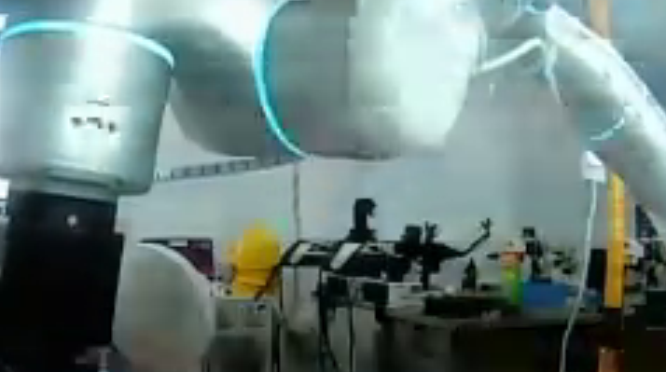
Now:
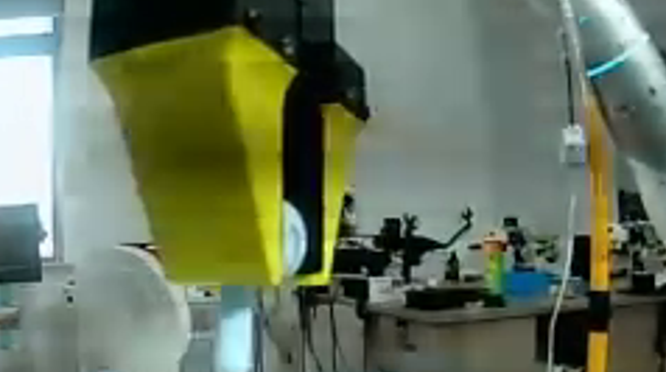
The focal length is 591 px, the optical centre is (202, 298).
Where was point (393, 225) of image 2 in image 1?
[413, 232]
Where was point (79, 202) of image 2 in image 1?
hidden
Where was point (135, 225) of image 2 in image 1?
[159, 221]
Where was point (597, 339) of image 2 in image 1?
[608, 355]
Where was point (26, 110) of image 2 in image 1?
hidden
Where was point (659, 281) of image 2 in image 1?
out of view
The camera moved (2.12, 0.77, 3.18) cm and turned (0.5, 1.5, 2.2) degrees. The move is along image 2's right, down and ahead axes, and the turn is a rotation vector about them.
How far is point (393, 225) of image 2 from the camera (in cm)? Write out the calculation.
Same point in image 1: (413, 232)
Lens distortion: too large to triangulate
Depth by eye: about 188.8 cm
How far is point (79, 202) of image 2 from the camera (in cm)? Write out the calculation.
Same point in image 1: hidden, so can't triangulate
Depth by eye: about 272.5 cm
